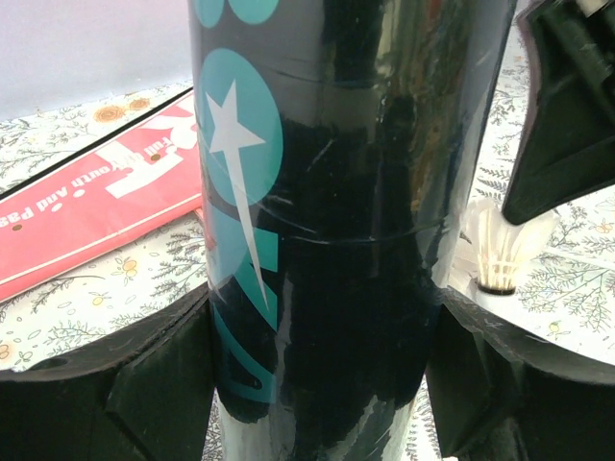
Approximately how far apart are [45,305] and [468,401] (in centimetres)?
39.4

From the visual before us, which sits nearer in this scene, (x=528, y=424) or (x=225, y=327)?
(x=528, y=424)

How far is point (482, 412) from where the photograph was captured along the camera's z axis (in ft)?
0.297

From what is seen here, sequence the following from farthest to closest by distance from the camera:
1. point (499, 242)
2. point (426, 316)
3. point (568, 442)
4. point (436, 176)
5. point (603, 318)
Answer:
point (603, 318), point (499, 242), point (426, 316), point (436, 176), point (568, 442)

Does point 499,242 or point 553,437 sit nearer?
point 553,437

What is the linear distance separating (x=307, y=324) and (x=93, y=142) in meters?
0.529

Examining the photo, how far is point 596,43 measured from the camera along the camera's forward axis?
0.633 feet

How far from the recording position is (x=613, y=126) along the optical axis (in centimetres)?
20.3

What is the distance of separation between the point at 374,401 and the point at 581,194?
198 millimetres

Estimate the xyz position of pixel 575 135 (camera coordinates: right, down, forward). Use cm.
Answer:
(14.5, -5.1, 21.3)

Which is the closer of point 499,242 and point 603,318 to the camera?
point 499,242

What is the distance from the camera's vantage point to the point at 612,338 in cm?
33.3

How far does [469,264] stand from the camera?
0.306 meters

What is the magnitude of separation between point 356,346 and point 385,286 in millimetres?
17

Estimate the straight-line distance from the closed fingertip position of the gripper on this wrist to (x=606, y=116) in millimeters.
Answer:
174

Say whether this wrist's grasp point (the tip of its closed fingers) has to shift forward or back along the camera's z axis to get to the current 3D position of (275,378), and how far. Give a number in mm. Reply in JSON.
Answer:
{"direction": "back", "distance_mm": 46}

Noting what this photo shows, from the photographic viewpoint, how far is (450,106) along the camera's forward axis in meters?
0.075

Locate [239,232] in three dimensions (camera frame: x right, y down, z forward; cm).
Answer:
(-1.5, 0.1, 9.2)

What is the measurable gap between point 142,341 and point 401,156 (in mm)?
67

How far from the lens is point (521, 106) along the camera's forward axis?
548 millimetres

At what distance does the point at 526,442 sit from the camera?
0.231 ft

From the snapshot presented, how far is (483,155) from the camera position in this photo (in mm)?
488

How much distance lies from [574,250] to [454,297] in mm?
352

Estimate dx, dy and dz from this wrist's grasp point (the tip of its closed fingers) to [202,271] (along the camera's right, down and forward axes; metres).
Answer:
(-0.107, 0.018, 0.250)

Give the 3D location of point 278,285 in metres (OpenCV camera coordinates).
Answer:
(-0.006, 0.012, 0.091)

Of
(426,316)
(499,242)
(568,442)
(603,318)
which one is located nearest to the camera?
(568,442)

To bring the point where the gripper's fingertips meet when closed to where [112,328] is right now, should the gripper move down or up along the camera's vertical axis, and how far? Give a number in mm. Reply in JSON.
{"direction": "down", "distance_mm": 64}
